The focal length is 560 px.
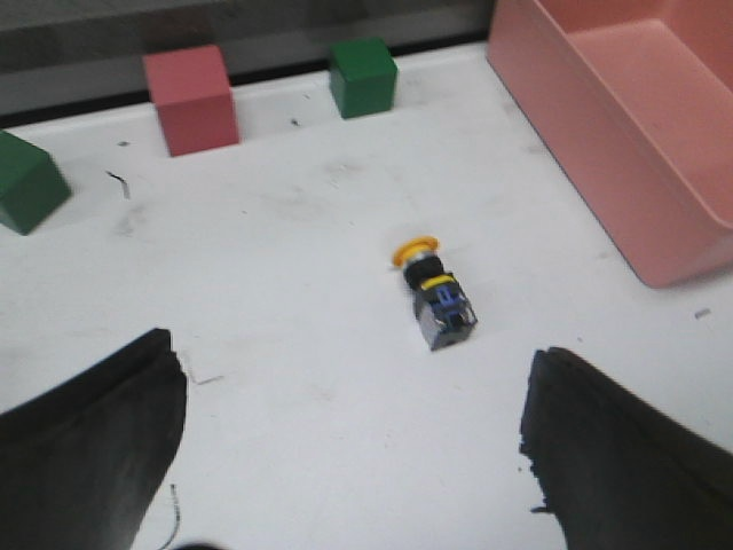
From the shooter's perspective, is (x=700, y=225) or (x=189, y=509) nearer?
(x=189, y=509)

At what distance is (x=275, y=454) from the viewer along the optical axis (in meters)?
0.350

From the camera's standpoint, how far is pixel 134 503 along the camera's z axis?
0.317 feet

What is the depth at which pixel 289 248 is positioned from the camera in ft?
1.421

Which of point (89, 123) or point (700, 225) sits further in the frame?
point (89, 123)

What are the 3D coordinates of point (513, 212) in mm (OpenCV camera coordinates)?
(121, -31, 466)

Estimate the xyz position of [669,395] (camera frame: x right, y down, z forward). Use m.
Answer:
(0.207, 0.100, 0.388)

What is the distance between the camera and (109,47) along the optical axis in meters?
0.451

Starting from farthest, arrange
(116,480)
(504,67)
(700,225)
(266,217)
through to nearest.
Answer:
1. (504,67)
2. (266,217)
3. (700,225)
4. (116,480)

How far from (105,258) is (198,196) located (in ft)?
0.274

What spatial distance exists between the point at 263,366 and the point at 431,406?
11.5 centimetres

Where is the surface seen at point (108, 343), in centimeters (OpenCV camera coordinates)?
(-17.5, 6.3, 38.1)

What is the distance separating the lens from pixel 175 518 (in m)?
0.328

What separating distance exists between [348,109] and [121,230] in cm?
21.5

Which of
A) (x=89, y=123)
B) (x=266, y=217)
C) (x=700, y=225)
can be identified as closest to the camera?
(x=700, y=225)

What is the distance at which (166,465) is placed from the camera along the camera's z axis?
4.27 inches

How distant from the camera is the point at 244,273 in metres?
0.418

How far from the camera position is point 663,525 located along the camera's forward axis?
0.075 metres

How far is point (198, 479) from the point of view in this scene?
33.9 centimetres

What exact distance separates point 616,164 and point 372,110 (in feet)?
0.695

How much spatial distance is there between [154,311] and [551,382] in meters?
0.343
